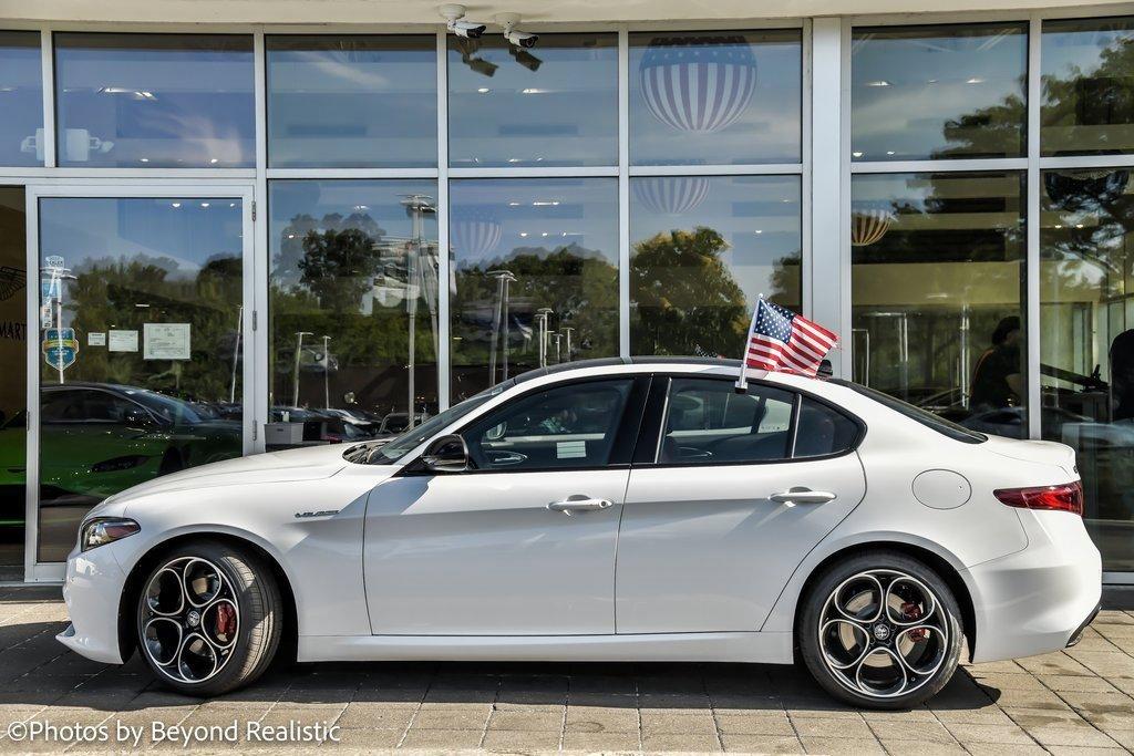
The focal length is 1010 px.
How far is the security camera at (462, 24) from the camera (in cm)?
744.9
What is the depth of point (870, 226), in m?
7.684
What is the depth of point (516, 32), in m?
7.609
